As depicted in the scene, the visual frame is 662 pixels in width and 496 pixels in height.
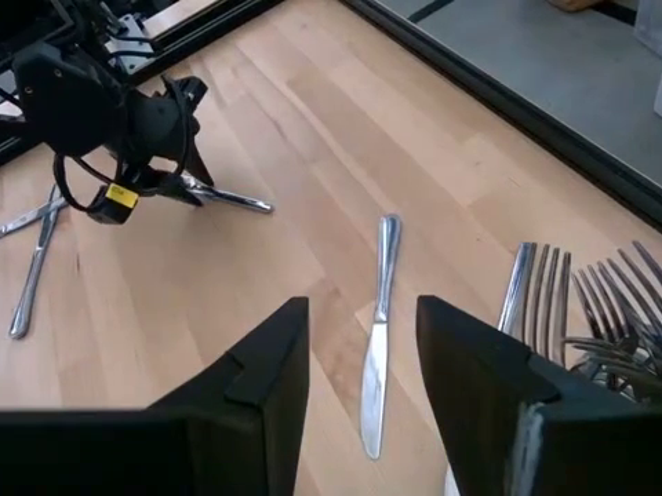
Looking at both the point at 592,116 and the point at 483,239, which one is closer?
the point at 483,239

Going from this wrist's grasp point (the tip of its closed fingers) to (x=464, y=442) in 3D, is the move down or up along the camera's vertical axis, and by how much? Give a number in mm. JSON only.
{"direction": "down", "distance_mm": 18}

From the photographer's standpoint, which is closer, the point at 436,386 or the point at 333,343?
the point at 436,386

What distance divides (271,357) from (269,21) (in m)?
0.73

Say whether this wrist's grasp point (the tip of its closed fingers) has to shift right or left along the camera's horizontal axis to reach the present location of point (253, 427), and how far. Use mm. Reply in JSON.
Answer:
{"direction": "left", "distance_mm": 18}

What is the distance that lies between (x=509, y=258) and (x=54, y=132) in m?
0.38

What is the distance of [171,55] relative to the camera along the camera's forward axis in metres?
0.69

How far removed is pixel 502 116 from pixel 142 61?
1.787 ft

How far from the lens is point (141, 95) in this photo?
426 millimetres

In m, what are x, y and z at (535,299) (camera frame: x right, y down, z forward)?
(0.162, 0.041, 0.358)

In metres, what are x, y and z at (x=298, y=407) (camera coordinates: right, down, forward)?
(-0.006, 0.031, 0.087)

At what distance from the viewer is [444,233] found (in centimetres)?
41.2

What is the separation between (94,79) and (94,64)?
3.6 centimetres

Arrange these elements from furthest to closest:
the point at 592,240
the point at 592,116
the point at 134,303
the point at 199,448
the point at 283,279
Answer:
the point at 592,116 > the point at 134,303 > the point at 283,279 > the point at 592,240 > the point at 199,448

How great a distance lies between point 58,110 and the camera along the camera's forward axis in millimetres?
328

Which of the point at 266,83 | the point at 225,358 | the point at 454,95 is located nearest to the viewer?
the point at 225,358

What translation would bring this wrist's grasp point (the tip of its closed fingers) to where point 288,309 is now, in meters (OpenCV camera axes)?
(-0.017, -0.005, -0.013)

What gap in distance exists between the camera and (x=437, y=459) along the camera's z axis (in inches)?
12.48

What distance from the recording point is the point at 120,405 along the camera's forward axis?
0.40 metres

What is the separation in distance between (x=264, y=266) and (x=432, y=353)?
0.36m

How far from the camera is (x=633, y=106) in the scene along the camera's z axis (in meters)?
1.45

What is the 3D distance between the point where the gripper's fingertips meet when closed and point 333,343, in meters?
0.28

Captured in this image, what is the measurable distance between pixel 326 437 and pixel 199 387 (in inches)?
12.12

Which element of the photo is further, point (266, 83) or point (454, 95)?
point (266, 83)

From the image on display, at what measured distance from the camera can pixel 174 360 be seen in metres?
0.41

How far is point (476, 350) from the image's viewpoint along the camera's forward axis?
77 mm

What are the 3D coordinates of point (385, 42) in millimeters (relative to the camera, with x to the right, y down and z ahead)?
(71, -270, 587)
